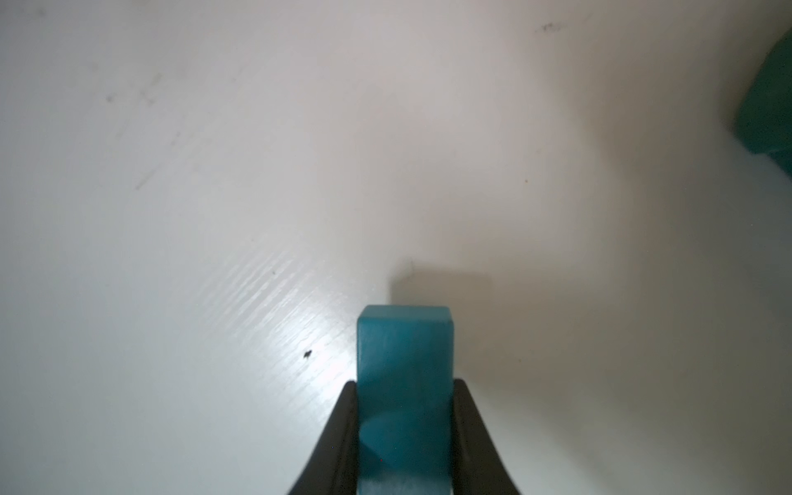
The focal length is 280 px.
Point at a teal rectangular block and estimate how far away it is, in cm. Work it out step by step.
Position in the image: (405, 335)
Opposite edges: (358, 400), (451, 400)
Apparent size = 451 - 358 = 93 px
Physical size ~ 2.7 cm
Depth = focal length * physical size / apparent size = 280 * 2.7 / 93 = 8.1 cm
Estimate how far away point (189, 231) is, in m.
0.107
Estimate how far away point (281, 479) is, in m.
0.110
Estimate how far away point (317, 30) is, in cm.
10.0
